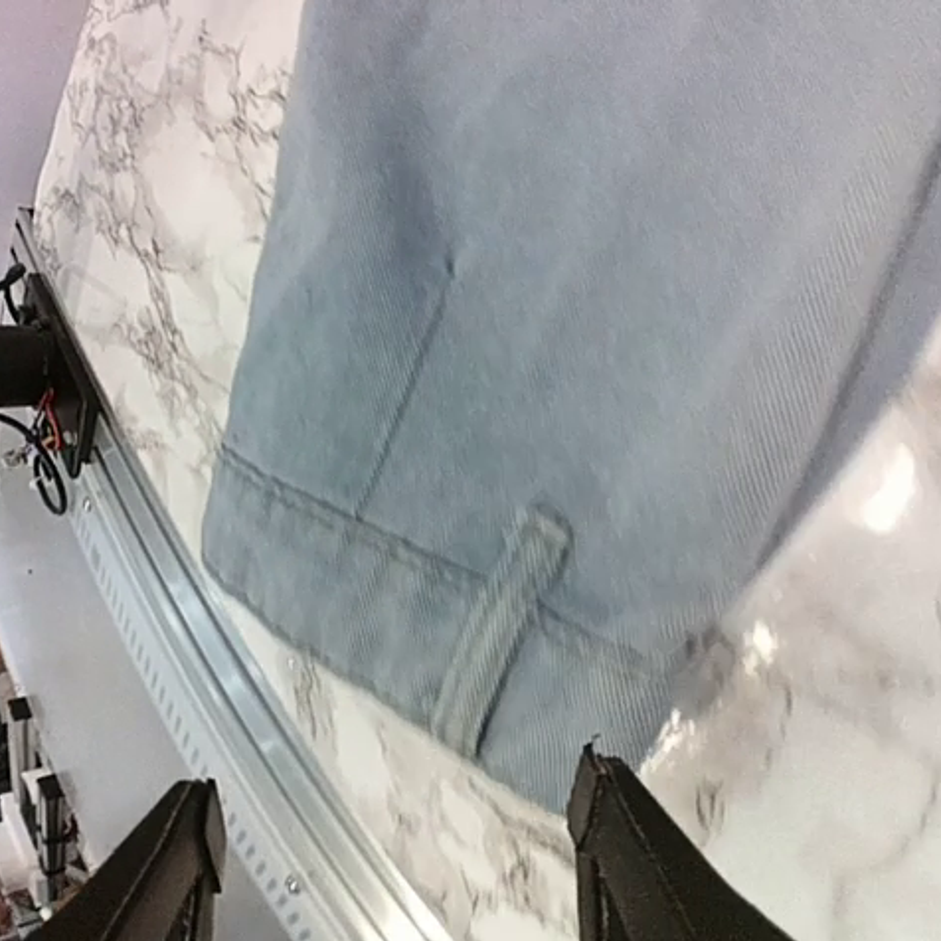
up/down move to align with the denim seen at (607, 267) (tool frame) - up: 7 cm
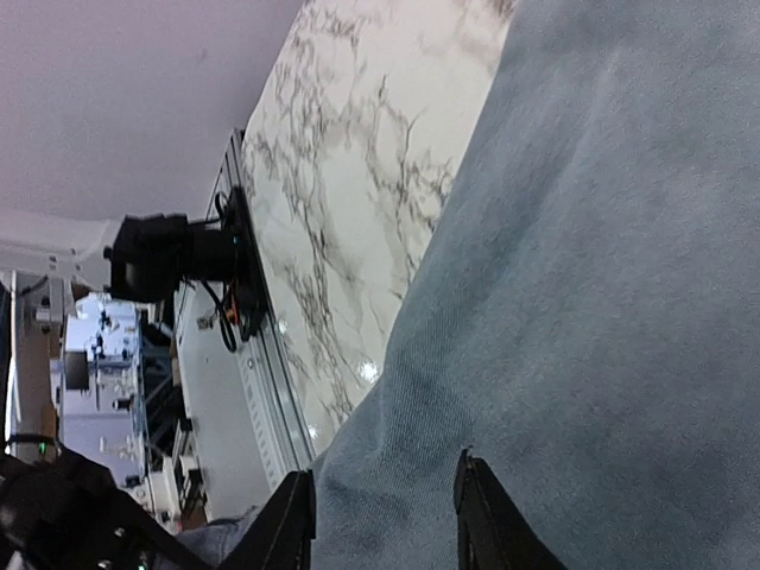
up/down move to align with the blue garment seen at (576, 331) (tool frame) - up: 2 cm
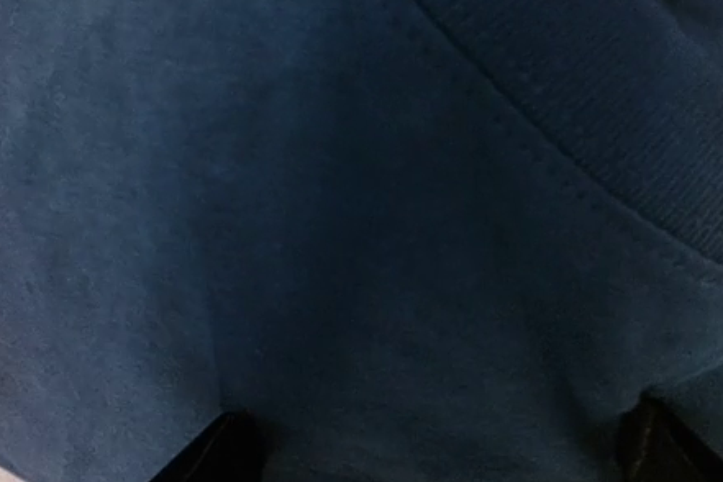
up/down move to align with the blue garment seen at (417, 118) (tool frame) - up: 6 cm
